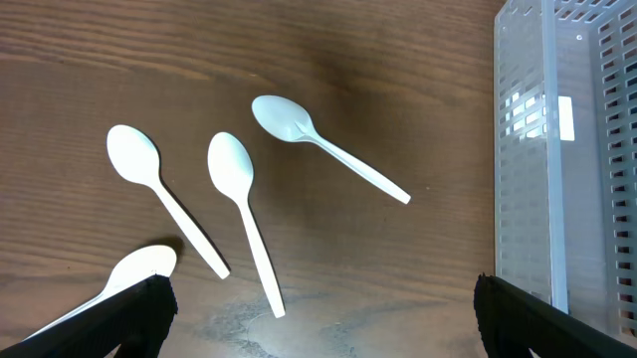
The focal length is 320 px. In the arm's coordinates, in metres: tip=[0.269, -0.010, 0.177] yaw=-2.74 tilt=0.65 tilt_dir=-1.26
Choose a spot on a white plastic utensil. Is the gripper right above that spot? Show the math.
White plastic utensil: pixel (133, 154)
Where the gripper would land: (304, 259)
Gap right in the picture ≈ -0.152 m
Gap up in the picture ≈ 0.090 m
Picture right, in the arm's axes = (cos(yaw), sin(yaw)) = (cos(-2.74), sin(-2.74)) = (-0.920, -0.391)
Picture up, in the arm's axes = (-sin(yaw), cos(yaw)) = (0.391, -0.920)
Move = gap right × picture right + gap up × picture up = -0.152 × (-0.920, -0.391) + 0.090 × (0.391, -0.920) = (0.175, -0.023) m
New position = tip + move = (0.269, -0.010) + (0.175, -0.023) = (0.444, -0.033) m
Length of the move = √(0.175² + (-0.023)²) = 0.177 m
Lined up (within 0.02 m)? 0.177 ≥ 0.02, so no
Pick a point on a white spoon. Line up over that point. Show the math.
White spoon: pixel (231, 168)
Where the gripper would land: (304, 259)
Gap right in the picture ≈ -0.066 m
Gap up in the picture ≈ 0.078 m
Picture right, in the arm's axes = (cos(yaw), sin(yaw)) = (cos(-2.74), sin(-2.74)) = (-0.920, -0.391)
Picture up, in the arm's axes = (-sin(yaw), cos(yaw)) = (0.391, -0.920)
Move = gap right × picture right + gap up × picture up = -0.066 × (-0.920, -0.391) + 0.078 × (0.391, -0.920) = (0.091, -0.046) m
New position = tip + move = (0.269, -0.010) + (0.091, -0.046) = (0.360, -0.056) m
Length of the move = √(0.091² + (-0.046)²) = 0.102 m
Lined up before moving (within 0.02 m)? 0.102 ≥ 0.02, so no
